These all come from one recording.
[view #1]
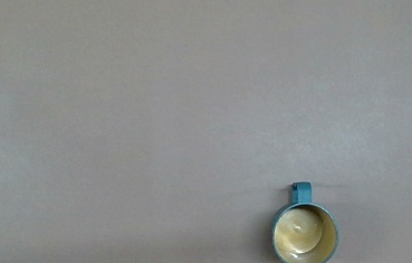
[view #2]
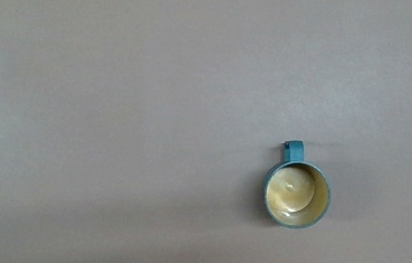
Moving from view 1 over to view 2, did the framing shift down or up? down
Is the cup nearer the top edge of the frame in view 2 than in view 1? yes
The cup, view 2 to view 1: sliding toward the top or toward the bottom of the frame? toward the bottom
